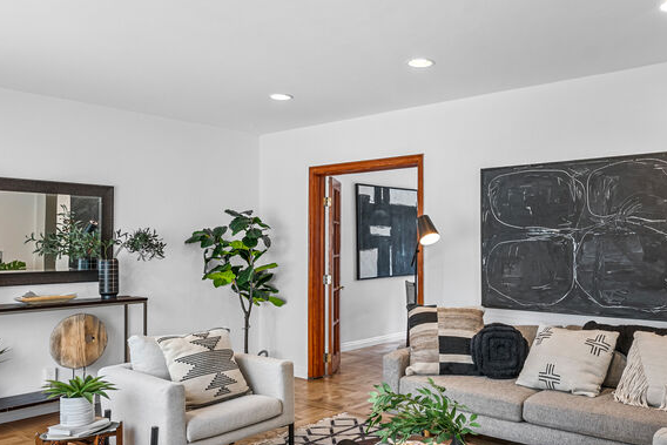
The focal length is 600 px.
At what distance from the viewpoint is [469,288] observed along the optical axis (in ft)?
14.7

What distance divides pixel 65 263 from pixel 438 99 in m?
3.21

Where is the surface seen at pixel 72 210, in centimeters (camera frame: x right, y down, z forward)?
(-203, -8, 506)

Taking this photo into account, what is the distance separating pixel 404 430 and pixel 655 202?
224cm

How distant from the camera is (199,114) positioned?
5.48m

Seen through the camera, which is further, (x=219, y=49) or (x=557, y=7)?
(x=219, y=49)

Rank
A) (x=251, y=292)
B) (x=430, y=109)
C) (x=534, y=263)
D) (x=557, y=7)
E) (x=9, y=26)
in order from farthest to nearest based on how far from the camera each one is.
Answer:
(x=251, y=292) > (x=430, y=109) > (x=534, y=263) > (x=9, y=26) > (x=557, y=7)

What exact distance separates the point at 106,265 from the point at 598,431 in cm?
386

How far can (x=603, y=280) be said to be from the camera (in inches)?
146

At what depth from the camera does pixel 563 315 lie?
392 centimetres

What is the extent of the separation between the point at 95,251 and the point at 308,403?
2.11m

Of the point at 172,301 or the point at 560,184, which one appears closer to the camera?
the point at 560,184

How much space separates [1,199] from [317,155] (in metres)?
2.52

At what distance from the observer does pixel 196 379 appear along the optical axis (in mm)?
3314

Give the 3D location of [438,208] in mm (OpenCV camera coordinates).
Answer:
(859, -110, 4711)

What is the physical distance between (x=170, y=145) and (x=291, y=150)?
3.64 feet

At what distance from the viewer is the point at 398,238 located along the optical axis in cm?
783

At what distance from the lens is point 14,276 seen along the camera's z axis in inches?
187

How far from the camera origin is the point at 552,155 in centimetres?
404

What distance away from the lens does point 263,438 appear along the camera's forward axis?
3.99 m

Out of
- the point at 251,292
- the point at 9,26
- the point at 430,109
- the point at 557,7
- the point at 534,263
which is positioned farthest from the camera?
the point at 251,292

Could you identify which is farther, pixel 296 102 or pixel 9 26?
pixel 296 102

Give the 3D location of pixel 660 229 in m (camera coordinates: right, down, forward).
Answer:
(2.03, 0.04, 3.46)
